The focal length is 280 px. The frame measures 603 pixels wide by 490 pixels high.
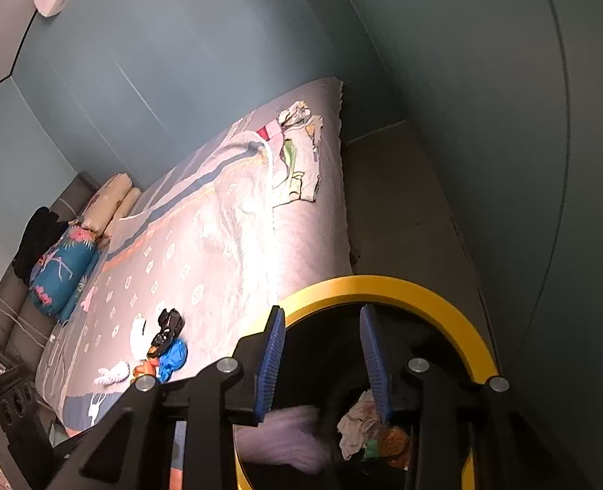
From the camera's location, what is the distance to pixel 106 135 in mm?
1762

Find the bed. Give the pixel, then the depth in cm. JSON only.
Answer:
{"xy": [231, 243], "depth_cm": 59.8}

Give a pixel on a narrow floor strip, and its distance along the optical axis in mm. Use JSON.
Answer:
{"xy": [402, 202], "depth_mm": 1102}

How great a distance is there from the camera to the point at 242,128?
1396 millimetres

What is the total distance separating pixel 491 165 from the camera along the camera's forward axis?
0.324m

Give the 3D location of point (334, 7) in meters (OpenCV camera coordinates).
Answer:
(0.147, -1.273, 1.070)

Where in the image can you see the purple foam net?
(285, 435)

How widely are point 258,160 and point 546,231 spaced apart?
70.2 centimetres

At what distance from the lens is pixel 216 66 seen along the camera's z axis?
1.388 m

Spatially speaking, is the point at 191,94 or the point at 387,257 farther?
the point at 191,94

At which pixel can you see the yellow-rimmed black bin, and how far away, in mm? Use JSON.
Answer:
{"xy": [389, 286], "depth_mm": 249}

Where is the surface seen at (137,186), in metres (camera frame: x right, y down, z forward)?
(-1.481, -0.516, 2.134)

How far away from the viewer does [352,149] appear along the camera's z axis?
1.603 meters

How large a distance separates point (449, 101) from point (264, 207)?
43.7 centimetres

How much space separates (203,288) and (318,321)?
13.42 inches

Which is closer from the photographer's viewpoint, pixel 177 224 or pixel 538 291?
pixel 538 291

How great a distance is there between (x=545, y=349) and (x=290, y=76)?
168.5 cm

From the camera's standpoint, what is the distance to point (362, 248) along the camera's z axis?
1061mm

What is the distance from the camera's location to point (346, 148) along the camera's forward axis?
1.636 metres

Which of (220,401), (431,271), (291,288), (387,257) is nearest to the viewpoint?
(220,401)

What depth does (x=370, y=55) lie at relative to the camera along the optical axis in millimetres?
1256
